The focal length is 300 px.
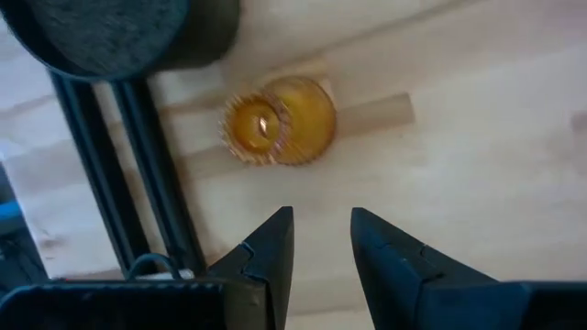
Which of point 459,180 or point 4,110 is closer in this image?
point 459,180

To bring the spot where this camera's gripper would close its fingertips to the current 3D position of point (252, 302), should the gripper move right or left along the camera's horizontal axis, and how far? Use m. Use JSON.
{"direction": "left", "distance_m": 0.017}

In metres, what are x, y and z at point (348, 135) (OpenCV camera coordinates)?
(0.040, -0.025, 0.229)

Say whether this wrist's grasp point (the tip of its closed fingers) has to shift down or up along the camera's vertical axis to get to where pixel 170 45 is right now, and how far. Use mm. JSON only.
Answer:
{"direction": "up", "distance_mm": 79}

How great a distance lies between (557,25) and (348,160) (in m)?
0.160

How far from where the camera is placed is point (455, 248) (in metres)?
0.228

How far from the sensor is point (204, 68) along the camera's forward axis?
9.49 inches

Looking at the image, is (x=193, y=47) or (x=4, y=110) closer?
(x=193, y=47)

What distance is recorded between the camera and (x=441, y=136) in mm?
216

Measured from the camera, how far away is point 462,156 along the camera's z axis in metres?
0.215

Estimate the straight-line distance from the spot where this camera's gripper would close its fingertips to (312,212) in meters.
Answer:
0.137

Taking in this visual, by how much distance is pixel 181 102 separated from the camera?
25.0cm

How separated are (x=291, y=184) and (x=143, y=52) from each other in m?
0.139

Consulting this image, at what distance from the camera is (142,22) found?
6.10 inches

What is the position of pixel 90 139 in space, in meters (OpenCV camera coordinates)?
(-0.174, -0.024, 0.249)

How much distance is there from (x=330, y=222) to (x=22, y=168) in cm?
30.7

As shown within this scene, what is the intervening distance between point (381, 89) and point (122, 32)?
16.8 centimetres

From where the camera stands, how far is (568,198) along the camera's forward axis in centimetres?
20.7

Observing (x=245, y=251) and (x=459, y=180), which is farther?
(x=459, y=180)

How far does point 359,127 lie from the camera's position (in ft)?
0.741

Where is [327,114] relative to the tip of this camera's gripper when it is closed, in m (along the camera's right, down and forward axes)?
(0.013, -0.058, 0.104)

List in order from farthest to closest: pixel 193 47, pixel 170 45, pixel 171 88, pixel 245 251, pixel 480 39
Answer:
pixel 171 88
pixel 480 39
pixel 193 47
pixel 170 45
pixel 245 251

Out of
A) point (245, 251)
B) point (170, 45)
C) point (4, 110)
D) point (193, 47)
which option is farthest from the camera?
point (4, 110)

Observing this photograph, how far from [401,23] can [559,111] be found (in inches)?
4.82

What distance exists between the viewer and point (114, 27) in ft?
0.523

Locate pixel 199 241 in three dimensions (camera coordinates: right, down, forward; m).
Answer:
(-0.088, 0.068, 0.271)

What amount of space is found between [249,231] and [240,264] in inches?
7.91
